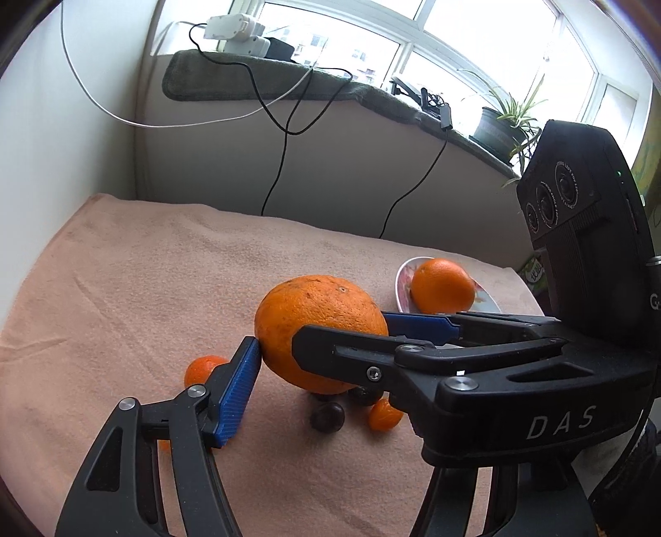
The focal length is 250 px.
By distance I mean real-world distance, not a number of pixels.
Q: Please give distance of the point at (164, 372) from the point at (236, 341). Tell me briefly.
A: It's about 64 millimeters.
Q: distance from the point at (284, 185) to the point at (178, 367)? Tell me briefly.
A: About 345 millimeters, straight-line.
Q: How far does the camera sit from the point at (284, 185)? Tell me briefly.
A: Looks like 416 millimeters.
Q: Of the two, the point at (156, 371) and the point at (426, 124), which is closest to the camera? Tell me briefly.
A: The point at (156, 371) is closer.
Q: distance between the point at (140, 123) and the point at (426, 124)? Tell me briefly.
A: Around 498 millimeters.
Q: Between the point at (236, 341) and the point at (164, 372), what's closest to the camera? Tell me briefly.
A: the point at (164, 372)
Q: How far does the camera sit from the point at (140, 123)? Tell me briefly.
A: Depth: 284 millimeters.
